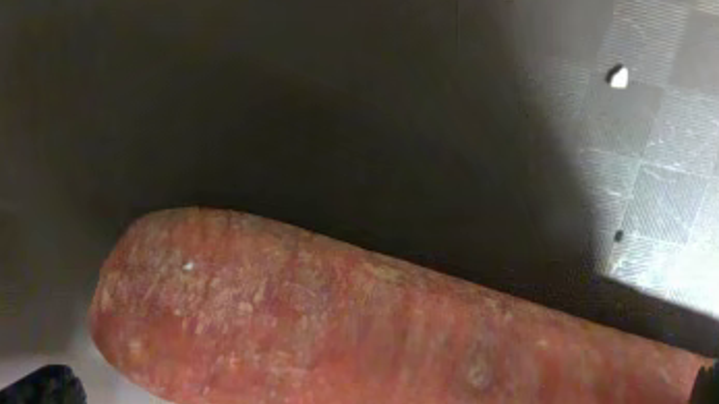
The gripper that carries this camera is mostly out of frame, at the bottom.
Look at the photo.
gripper lateral delta to the carrot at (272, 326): left by 0.014 m
estimated depth of the carrot: 0.088 m
required vertical TCP shift to the carrot, wrist frame: up by 0.014 m
